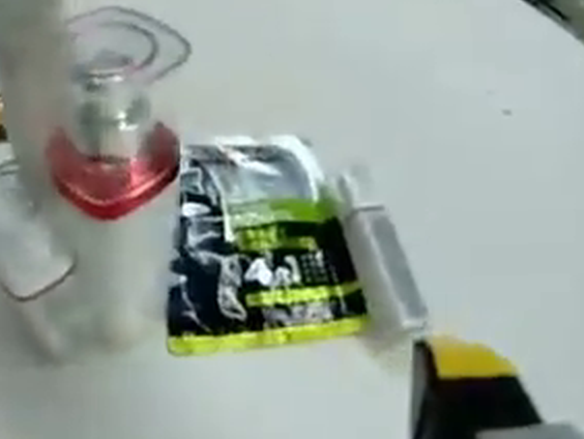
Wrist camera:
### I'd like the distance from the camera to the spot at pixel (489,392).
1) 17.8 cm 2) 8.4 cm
2

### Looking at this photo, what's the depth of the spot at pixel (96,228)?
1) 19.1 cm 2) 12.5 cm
2

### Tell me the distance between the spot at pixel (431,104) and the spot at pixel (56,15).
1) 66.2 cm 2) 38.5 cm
2

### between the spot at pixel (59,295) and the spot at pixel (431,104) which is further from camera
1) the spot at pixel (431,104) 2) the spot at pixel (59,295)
1

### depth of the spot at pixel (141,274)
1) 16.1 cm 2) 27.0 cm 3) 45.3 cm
1

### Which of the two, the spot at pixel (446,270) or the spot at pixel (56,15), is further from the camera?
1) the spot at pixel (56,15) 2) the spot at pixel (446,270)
2

